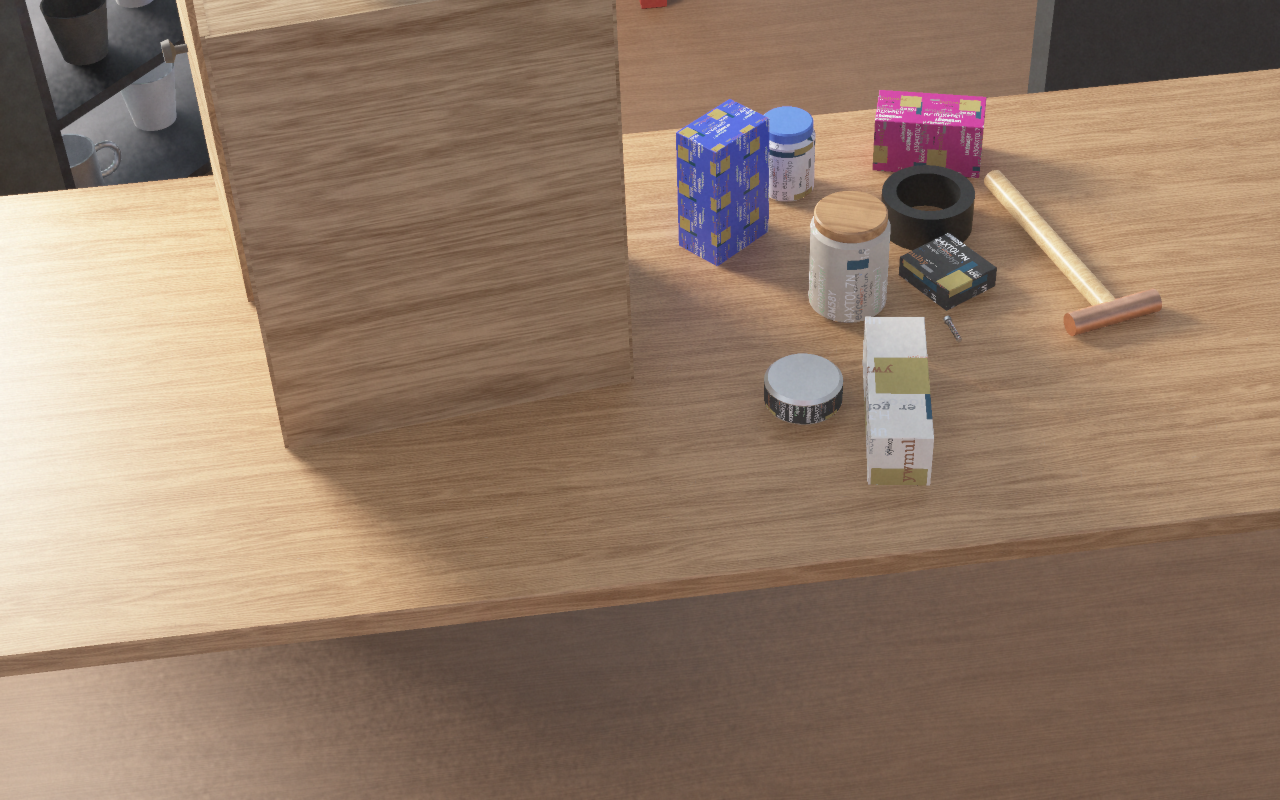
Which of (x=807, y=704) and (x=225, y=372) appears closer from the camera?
(x=225, y=372)

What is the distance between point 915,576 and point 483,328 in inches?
48.08

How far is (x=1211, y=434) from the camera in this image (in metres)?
2.139

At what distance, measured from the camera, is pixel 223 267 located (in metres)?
2.414

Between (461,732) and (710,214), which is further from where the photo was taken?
(461,732)

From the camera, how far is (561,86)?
6.441ft

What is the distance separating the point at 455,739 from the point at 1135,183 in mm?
1243

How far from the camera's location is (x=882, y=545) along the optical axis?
203.5 centimetres

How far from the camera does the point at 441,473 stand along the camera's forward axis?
2.135 meters

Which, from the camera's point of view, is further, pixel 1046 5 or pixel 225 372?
pixel 1046 5

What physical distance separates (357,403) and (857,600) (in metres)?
1.186

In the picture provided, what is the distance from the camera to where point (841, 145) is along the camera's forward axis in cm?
255.8

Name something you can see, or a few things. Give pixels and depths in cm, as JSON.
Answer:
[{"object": "jar", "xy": [791, 153], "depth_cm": 241.9}, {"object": "can", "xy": [803, 389], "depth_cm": 216.2}]

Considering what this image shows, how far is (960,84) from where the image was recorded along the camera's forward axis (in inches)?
163.93

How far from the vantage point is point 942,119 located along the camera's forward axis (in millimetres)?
2462

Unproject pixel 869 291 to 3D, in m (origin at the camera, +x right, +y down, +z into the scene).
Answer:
(0.257, -0.121, 2.265)

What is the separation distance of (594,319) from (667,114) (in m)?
2.020

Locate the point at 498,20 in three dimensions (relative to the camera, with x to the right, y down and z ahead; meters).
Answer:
(-0.133, -0.356, 1.898)
